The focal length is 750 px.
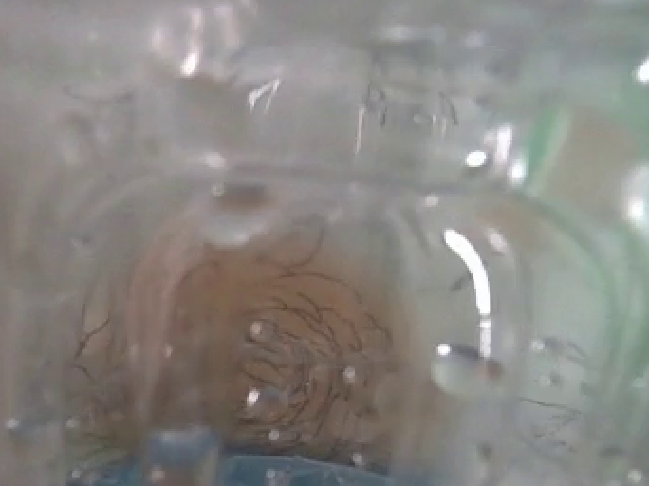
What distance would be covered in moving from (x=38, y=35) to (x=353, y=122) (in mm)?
37

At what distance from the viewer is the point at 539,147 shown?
0.092 m

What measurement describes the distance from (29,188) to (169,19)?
0.084ft

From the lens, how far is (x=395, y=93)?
8.9 cm

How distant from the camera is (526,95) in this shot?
91 mm

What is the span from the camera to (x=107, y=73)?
3.37 inches

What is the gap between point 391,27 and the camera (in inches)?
3.44

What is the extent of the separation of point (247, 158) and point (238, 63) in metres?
0.011

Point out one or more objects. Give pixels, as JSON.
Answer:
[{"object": "clear bottle", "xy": [283, 340]}]

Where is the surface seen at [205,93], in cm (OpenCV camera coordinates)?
(-1.4, -1.7, 8.7)

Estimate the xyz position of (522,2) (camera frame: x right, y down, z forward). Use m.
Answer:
(0.022, -0.026, 0.088)

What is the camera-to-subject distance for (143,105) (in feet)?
0.283

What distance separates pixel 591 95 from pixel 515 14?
0.044 ft

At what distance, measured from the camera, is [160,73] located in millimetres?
86

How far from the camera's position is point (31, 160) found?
0.283ft
